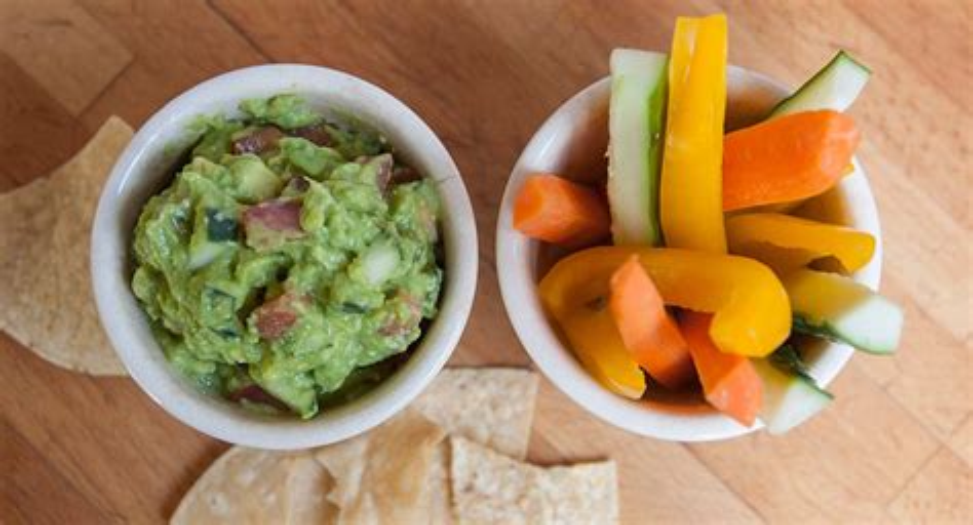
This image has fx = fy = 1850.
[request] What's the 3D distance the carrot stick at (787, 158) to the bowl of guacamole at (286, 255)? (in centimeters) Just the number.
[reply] 11.8
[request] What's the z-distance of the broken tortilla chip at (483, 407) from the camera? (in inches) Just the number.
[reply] 20.6
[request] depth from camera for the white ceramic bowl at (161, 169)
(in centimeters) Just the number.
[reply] 47.0
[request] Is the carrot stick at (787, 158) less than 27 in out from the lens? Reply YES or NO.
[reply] YES.
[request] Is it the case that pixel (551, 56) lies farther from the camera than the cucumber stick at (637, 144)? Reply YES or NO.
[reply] YES.
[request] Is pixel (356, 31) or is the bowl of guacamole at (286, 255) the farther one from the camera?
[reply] pixel (356, 31)
